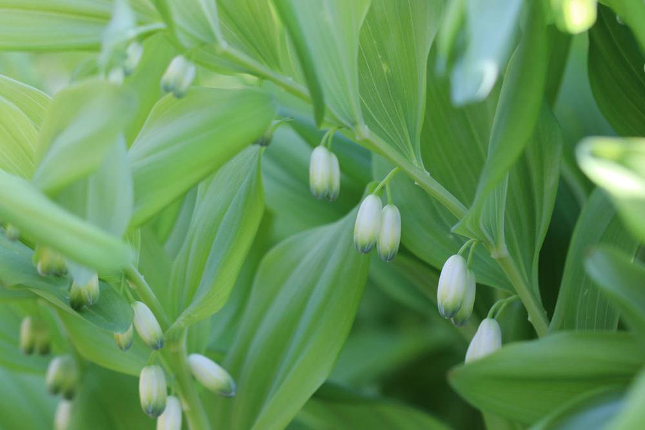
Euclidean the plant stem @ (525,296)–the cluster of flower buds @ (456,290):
2.4 centimeters
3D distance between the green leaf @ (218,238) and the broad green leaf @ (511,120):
9.9 centimeters
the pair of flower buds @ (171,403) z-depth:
33.3 centimeters
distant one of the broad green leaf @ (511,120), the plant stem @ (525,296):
The plant stem
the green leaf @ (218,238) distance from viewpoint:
33.1 centimeters
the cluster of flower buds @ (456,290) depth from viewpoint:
30.9 centimeters
